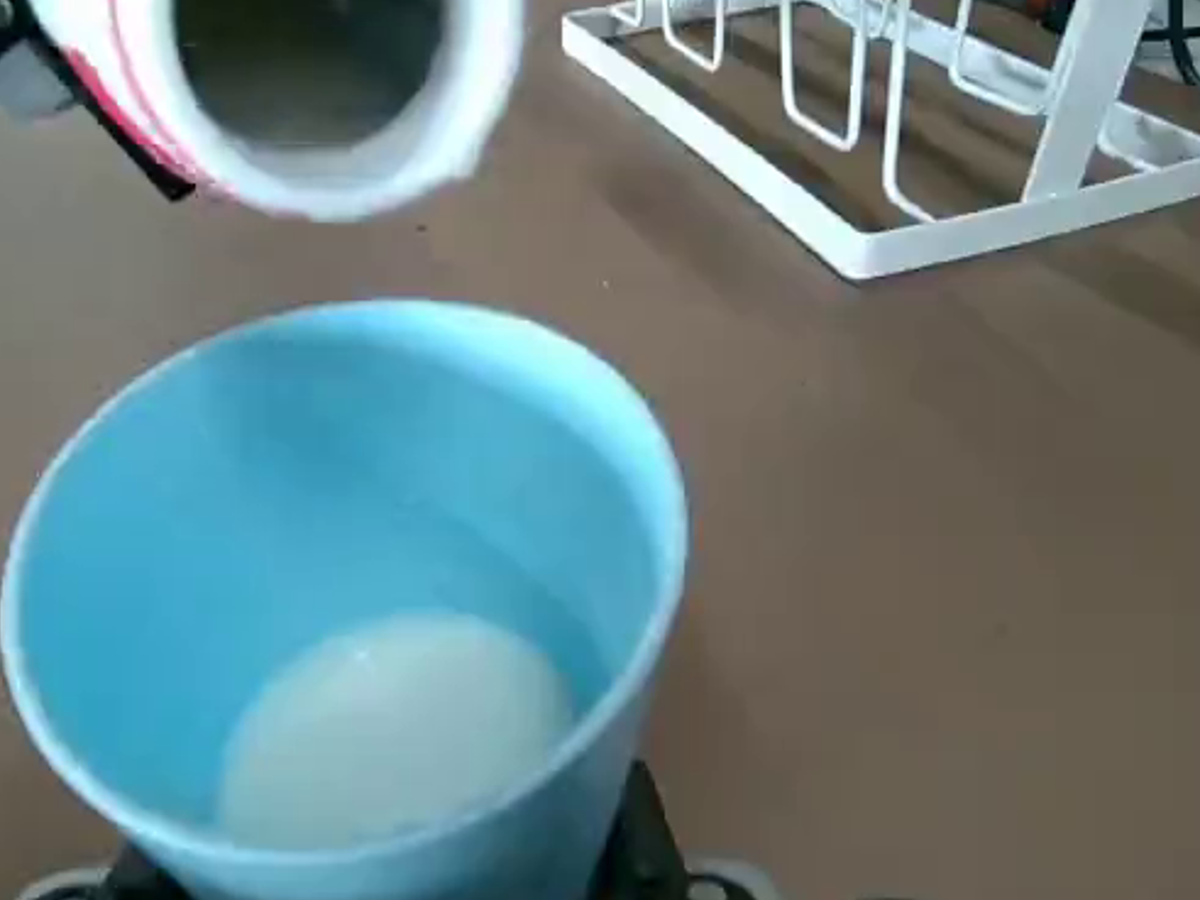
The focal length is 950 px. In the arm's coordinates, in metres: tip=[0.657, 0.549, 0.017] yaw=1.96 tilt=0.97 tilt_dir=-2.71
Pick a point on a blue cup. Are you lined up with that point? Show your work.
Blue cup: pixel (350, 654)
Going straight down, the gripper lands at: (420, 793)
Gap right in the image ≈ -0.011 m
Gap up in the image ≈ 0.018 m
Image right, in the arm's axes = (cos(yaw), sin(yaw)) = (cos(1.96), sin(1.96)) = (-0.379, 0.925)
Image up, in the arm's axes = (-sin(yaw), cos(yaw)) = (-0.925, -0.379)
Move = gap right × image right + gap up × image up = -0.011 × (-0.379, 0.925) + 0.018 × (-0.925, -0.379) = (-0.012, -0.017) m
New position = tip + move = (0.657, 0.549) + (-0.012, -0.017) = (0.645, 0.532) m
Length of the move = √((-0.012)² + (-0.017)²) = 0.021 m
Lined up (within 0.02 m)? 0.021 ≥ 0.02, so no
